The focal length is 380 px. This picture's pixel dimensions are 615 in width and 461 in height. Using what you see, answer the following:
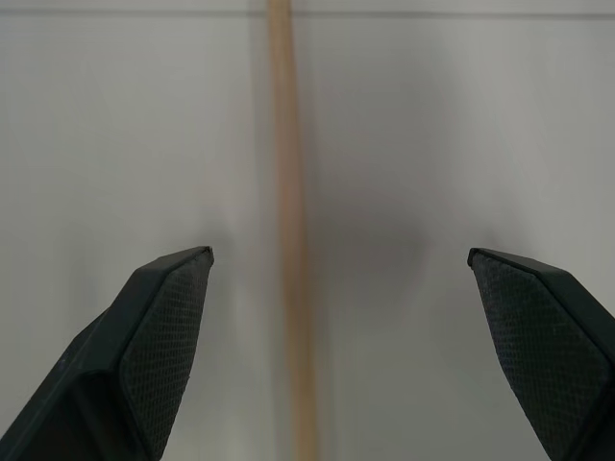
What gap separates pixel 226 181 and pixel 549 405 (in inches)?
3.65

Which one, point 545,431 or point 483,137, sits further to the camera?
point 483,137

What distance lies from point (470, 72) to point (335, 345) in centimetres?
9.7

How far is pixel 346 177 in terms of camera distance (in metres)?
0.112

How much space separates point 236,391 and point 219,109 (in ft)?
0.268

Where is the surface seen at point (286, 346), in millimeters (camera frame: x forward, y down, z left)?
(103, 31, 5)

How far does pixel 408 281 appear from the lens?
10.7 centimetres

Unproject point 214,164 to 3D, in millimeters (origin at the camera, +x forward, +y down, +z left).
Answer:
(112, -20, 27)

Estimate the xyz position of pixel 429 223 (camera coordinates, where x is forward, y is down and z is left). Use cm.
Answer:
(11.2, -0.3, -3.6)

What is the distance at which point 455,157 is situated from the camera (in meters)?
0.117

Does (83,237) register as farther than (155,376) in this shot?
Yes

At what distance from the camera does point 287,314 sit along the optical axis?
10.5cm

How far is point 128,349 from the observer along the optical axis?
59 millimetres

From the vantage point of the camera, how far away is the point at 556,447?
0.066 metres

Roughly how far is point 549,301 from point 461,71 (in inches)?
3.32

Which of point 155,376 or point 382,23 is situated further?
point 382,23

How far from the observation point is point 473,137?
11.9 cm

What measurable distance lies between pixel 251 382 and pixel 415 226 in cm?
6.4

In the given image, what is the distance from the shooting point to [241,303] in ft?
0.344

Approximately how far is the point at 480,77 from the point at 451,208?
0.047 metres

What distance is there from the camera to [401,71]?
121 mm
